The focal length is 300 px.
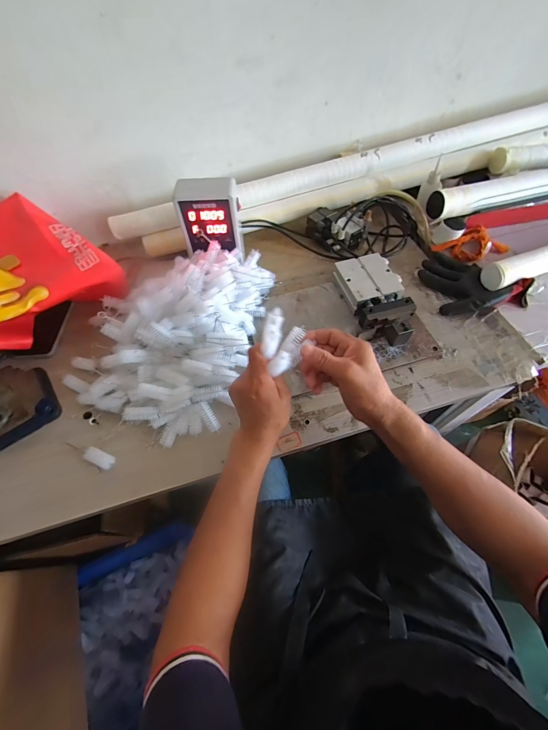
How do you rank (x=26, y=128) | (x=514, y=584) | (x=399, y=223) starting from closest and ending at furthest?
(x=514, y=584), (x=26, y=128), (x=399, y=223)

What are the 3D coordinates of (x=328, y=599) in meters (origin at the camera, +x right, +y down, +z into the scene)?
(0.083, 0.355, 0.453)

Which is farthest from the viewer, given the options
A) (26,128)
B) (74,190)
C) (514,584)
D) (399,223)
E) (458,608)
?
(399,223)

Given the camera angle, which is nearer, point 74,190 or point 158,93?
point 158,93

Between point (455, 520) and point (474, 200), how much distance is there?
56.7 centimetres

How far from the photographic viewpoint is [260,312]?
1.883 ft

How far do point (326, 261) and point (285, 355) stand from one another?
423mm

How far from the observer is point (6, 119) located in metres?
0.54

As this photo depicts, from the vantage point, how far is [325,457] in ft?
3.72

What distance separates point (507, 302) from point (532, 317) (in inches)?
2.10

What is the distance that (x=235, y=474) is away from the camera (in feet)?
1.27

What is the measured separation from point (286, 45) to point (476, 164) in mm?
520

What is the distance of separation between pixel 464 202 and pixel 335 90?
36.0 centimetres

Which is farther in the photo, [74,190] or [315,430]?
[74,190]

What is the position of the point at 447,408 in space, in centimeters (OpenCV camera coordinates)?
(39.2, 9.8, 67.6)

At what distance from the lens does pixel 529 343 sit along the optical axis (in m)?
0.54

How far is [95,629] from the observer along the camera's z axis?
81.3 centimetres

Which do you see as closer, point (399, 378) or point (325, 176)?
point (399, 378)

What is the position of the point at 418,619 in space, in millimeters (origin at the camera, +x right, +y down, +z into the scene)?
(204, 359, 423)

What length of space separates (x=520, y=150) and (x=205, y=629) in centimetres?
106.0

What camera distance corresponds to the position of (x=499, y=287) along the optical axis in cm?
57.0

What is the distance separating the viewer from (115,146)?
60.9 centimetres

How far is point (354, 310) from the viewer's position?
58.2 centimetres
